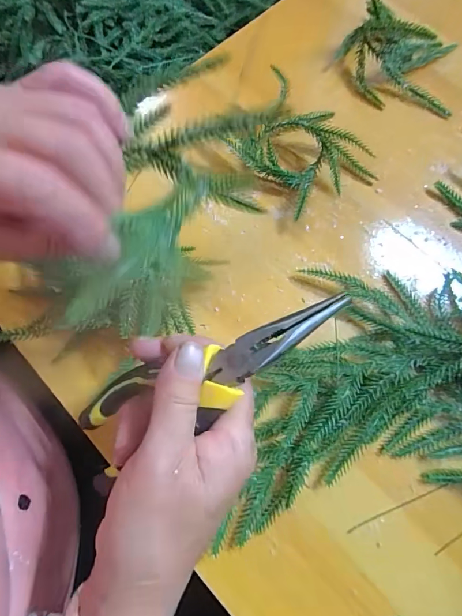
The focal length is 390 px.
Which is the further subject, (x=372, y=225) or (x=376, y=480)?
(x=372, y=225)

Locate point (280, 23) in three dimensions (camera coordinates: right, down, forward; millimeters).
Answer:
(52, -306, 403)

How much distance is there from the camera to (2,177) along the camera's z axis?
0.442 feet

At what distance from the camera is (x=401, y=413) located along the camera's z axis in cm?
30.1

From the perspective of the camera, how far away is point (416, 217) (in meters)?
0.354

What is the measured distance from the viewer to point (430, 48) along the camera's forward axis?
0.383 meters

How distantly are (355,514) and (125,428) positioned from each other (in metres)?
0.182

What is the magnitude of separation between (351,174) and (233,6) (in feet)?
1.378

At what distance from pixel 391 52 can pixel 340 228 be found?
18.6 centimetres

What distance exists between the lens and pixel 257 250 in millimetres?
332

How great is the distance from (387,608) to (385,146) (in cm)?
35.8

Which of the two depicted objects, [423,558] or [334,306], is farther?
[423,558]

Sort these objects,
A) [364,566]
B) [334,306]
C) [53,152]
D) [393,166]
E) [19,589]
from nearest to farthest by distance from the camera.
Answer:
[53,152], [334,306], [19,589], [364,566], [393,166]

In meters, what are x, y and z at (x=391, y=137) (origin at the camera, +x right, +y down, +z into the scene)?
(0.150, -0.162, 0.373)

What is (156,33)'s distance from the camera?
52.9 centimetres

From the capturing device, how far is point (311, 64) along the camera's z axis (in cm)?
38.9

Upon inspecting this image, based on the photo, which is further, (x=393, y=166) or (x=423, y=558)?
(x=393, y=166)

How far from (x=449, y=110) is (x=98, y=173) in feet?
1.211

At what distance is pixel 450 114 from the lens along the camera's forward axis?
37.8 centimetres

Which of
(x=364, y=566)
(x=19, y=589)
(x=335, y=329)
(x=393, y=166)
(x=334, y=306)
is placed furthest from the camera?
(x=393, y=166)

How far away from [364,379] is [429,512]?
0.098m

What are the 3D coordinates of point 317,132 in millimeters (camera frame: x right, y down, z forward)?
(74, -153, 337)

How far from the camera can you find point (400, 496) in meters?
0.293
